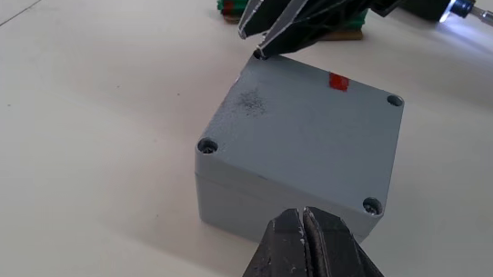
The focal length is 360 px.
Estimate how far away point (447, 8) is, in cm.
28.5
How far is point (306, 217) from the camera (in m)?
0.085
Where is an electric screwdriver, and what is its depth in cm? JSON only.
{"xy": [473, 11], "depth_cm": 28.7}
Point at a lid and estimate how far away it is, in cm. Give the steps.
Pixel: (315, 126)
Opposite edges: (216, 113), (395, 149)
Apparent size = sqrt((395 - 216)^2 + (149 - 113)^2) = 183 px
Physical size: about 7.4 cm
Depth = focal length * physical size / apparent size = 360 * 7.4 / 183 = 14.6 cm
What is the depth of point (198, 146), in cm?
13.2
